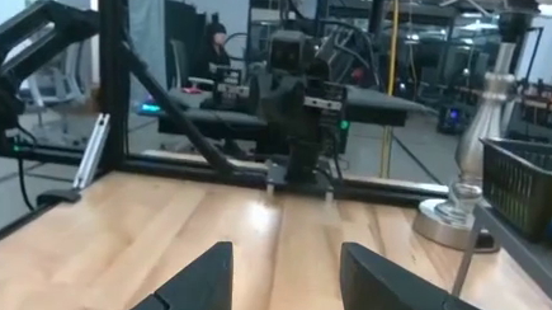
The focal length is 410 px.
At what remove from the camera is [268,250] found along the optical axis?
1.682 feet

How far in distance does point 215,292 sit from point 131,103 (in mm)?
772

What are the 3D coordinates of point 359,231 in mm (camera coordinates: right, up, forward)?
(122, -113, 603)

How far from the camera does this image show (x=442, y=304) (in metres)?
0.071

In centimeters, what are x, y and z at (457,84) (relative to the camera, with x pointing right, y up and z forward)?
(155.0, 59.6, 366.5)

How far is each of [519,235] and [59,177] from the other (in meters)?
0.783

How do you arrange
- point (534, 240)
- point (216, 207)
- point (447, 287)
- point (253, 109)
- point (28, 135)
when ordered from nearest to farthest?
point (534, 240) < point (447, 287) < point (253, 109) < point (216, 207) < point (28, 135)

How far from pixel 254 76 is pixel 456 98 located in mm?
3519

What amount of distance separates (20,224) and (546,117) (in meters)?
4.013

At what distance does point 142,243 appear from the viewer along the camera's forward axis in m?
0.498

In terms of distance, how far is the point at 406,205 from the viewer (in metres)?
0.744

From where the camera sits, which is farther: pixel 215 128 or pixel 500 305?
pixel 215 128

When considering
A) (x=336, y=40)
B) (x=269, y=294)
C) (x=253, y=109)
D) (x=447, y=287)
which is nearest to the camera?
(x=269, y=294)

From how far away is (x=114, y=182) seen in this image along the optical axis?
2.308ft

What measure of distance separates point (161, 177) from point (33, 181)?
268 millimetres

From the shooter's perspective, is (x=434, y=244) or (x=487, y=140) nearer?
(x=487, y=140)

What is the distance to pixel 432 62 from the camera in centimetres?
369.5

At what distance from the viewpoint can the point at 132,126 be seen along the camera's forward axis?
0.929 m

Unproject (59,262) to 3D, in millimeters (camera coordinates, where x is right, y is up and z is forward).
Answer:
(-241, -119, 436)

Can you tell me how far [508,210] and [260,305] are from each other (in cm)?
23.4

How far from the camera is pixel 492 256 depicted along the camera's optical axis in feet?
1.881

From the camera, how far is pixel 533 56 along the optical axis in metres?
3.925

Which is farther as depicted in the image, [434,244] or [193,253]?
[434,244]
